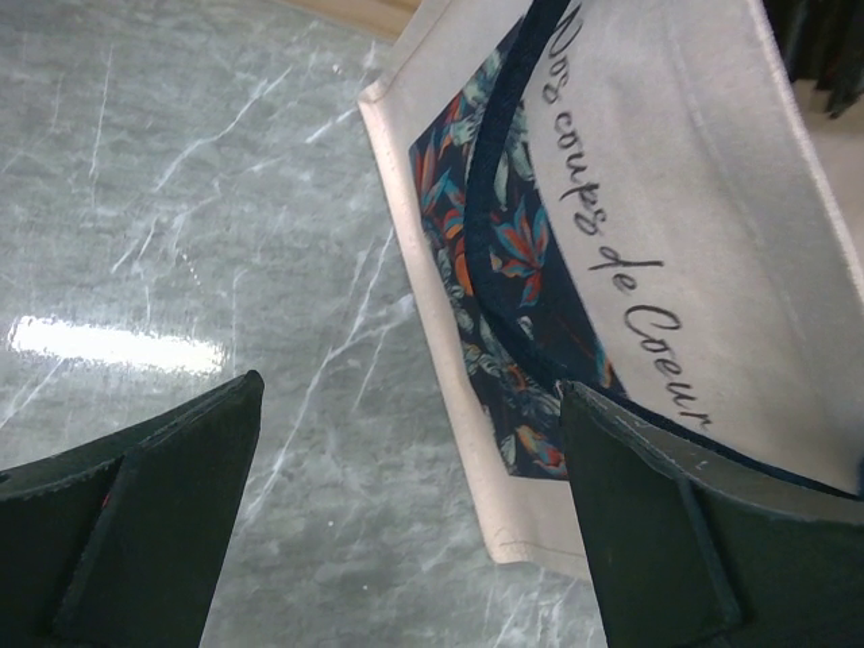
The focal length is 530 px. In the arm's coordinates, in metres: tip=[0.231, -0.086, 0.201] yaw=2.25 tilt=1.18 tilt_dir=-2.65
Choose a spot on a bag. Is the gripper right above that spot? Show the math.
Bag: pixel (667, 269)
Where the gripper would land: (288, 427)
Gap right in the image: about 0.082 m
Gap up in the image: about 0.042 m
Image right, in the arm's axes = (cos(yaw), sin(yaw)) = (cos(2.25), sin(2.25)) = (-0.628, 0.778)
Image up, in the arm's axes = (-sin(yaw), cos(yaw)) = (-0.778, -0.628)
Move = gap right * image right + gap up * image up = 0.082 * (-0.628, 0.778) + 0.042 * (-0.778, -0.628) = (-0.084, 0.037) m
Goal = tip + move = (0.231, -0.086) + (-0.084, 0.037) = (0.147, -0.049) m
Distance to move = sqrt((-0.084)^2 + 0.037^2) = 0.092 m
Lined up (within 0.02 m)? 0.092 >= 0.02, so no
